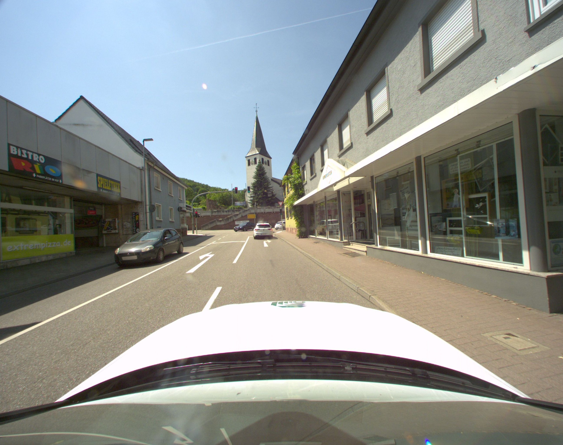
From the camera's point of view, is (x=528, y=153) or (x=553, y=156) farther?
(x=553, y=156)

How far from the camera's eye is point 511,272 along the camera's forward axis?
132 inches

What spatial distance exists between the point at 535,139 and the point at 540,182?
66 centimetres

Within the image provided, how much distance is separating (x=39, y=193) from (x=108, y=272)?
651cm

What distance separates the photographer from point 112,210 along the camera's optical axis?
50.2 ft

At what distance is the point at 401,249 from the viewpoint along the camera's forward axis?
20.0 ft

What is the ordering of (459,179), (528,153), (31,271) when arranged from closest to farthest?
(528,153), (459,179), (31,271)

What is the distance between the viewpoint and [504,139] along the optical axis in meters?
3.53

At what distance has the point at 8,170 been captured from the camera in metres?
7.23

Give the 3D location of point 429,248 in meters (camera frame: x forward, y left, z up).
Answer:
(5.12, -3.50, -0.66)

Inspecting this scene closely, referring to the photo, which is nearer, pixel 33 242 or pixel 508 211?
pixel 508 211

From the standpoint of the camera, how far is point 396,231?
702 centimetres

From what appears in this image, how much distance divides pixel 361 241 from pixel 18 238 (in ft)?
47.1

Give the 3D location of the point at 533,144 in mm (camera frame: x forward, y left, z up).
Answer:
(3227, -3794, 1162)

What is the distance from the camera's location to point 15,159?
7.48m

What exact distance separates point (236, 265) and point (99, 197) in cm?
1097

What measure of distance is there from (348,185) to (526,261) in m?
6.29

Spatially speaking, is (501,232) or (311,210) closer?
(501,232)

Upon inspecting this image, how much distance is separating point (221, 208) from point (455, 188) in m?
67.5

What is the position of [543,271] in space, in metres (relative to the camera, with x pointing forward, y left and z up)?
(3.04, -3.74, -0.72)

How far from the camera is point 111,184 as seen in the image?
493 inches

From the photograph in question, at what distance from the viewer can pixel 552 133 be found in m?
3.60

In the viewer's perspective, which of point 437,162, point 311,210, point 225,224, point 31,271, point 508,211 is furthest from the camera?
point 225,224
